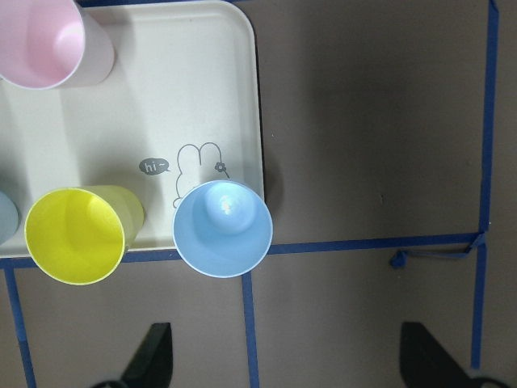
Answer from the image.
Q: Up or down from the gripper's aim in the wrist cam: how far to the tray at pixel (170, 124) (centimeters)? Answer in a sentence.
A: Jog 10.2 cm up.
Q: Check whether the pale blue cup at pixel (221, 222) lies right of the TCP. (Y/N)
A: N.
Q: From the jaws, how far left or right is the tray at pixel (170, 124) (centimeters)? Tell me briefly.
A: Probably 9.9 cm to the left.
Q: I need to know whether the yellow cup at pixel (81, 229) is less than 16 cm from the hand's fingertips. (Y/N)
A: N.
